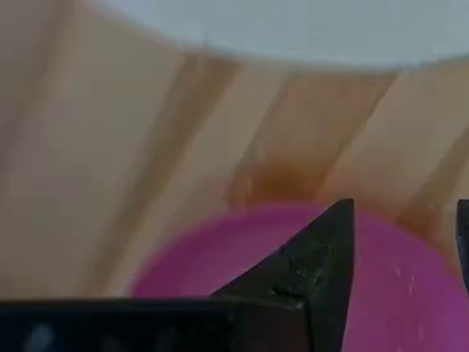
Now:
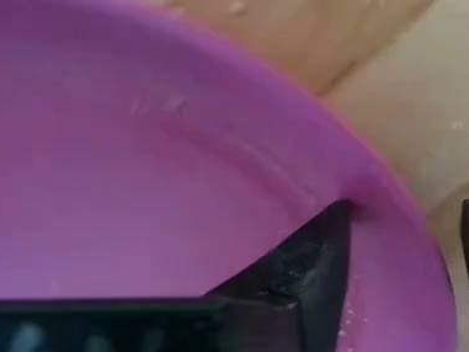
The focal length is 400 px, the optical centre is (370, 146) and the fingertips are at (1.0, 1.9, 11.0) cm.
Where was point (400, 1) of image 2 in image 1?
[360, 110]
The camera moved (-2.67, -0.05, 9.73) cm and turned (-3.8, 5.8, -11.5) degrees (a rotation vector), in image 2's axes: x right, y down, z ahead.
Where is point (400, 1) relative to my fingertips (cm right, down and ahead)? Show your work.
In image 1: (360, 110)
Lens distortion: small
With the camera's turn undone = (360, 110) rotated by (3.8, -5.8, 11.5) degrees = (329, 77)
Parallax in y = 77 - 1 = 76 px
Pixels from centre = 77 - 146 = -69 px
Depth = (focal length * move down - pixels from centre * move ahead) / parallax = (400 * (-0.05) - (-69) * 9.73) / 76 = (-20 - (-671.37)) / 76 = 651.37 / 76 = 8.6 cm
Right of the camera = (x - centre x) * depth / focal length = (400 - 370) * 8.6 / 400 = 0.6 cm
Down from the camera = (y - centre y) * depth / focal length = (1 - 146) * 8.6 / 400 = -3.1 cm
From the fingertips = (right, down, depth) - fingertips = (0.6, -3.1, 8.6) - (1.0, 1.9, 11.0) = (-0.4, -5.0, -2.4) cm
Is that point where the fingertips would close? no
